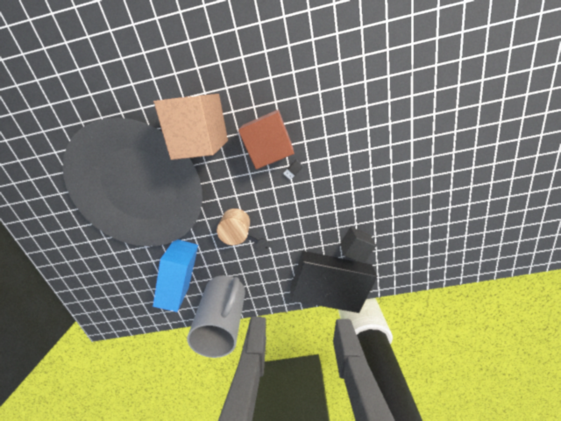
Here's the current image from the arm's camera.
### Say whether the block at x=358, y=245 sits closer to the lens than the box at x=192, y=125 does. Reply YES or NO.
NO

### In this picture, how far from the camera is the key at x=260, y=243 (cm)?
Approximately 44.0 centimeters.

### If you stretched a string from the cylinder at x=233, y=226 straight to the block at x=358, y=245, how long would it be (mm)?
Close to 192 millimeters.

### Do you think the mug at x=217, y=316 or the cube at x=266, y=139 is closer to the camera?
Pretty sure it's the cube.

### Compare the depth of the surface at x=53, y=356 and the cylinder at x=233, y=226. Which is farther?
The surface at x=53, y=356 is the more distant one.

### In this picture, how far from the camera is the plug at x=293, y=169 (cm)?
Maybe 37.8 centimeters.

